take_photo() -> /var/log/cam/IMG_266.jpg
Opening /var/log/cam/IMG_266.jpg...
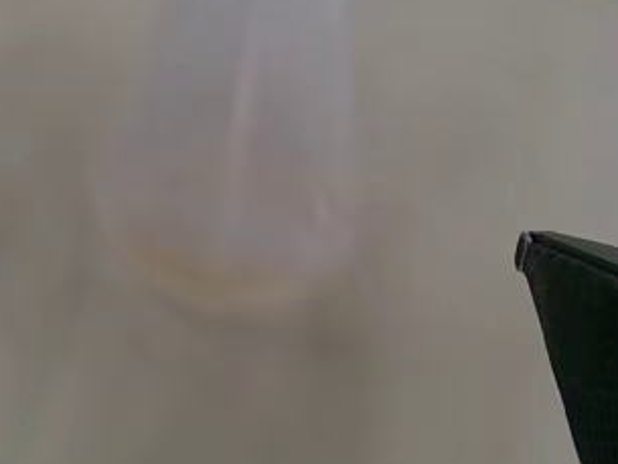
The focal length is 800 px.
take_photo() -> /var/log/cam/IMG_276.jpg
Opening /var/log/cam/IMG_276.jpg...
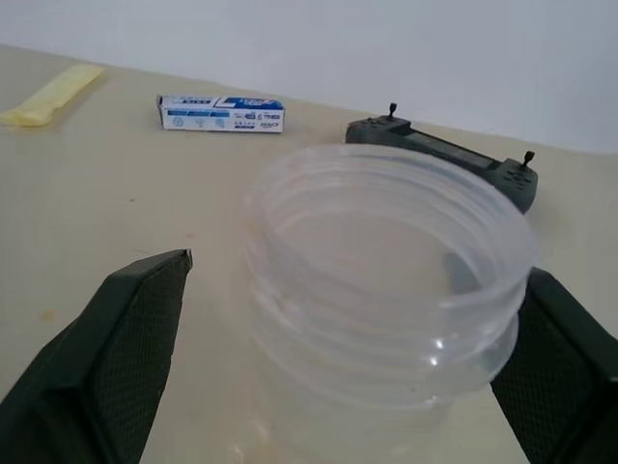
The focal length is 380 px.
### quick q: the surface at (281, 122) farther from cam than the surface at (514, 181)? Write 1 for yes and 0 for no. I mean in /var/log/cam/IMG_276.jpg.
1

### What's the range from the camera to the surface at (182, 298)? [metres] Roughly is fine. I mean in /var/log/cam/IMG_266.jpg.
That's 0.25m.

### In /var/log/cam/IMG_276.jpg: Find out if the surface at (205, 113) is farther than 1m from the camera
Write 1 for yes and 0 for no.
0

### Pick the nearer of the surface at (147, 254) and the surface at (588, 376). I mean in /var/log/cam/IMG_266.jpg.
The closer one is the surface at (588, 376).

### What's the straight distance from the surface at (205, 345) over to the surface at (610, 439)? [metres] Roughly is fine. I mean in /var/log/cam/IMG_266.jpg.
Around 0.16m, point to point.

